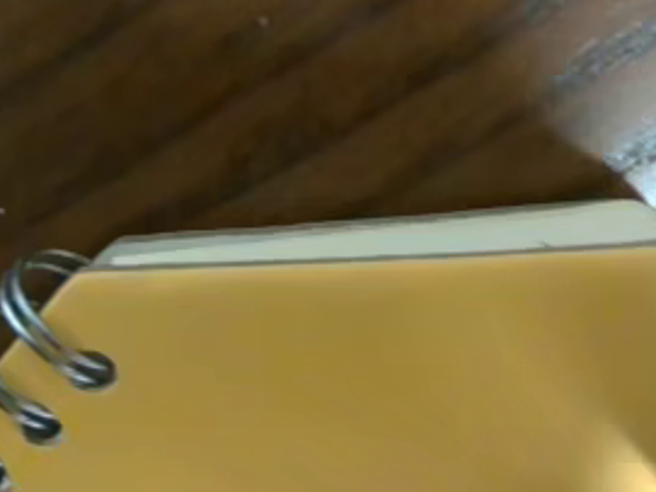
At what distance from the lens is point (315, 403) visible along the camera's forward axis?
7.7 cm

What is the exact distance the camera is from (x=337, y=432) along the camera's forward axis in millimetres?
78

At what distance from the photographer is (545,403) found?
0.255 feet

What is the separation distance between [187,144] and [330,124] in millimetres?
15

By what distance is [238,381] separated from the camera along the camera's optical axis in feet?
0.25

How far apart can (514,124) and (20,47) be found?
0.05m

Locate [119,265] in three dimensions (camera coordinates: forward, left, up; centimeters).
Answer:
(7.4, 2.0, -0.2)

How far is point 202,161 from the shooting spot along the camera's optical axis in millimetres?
82

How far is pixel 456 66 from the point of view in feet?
0.26

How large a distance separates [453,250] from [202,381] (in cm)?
2.7

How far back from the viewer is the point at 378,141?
82 mm

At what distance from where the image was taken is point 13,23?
76mm

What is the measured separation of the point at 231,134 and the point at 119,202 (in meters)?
0.01

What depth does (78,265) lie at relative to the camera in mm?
86

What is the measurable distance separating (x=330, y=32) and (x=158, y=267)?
29 millimetres

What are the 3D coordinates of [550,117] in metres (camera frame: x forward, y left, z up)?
(0.082, -0.023, 0.013)

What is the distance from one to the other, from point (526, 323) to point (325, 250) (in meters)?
0.02

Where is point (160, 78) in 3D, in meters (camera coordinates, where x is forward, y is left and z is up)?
(0.079, 0.017, 0.017)
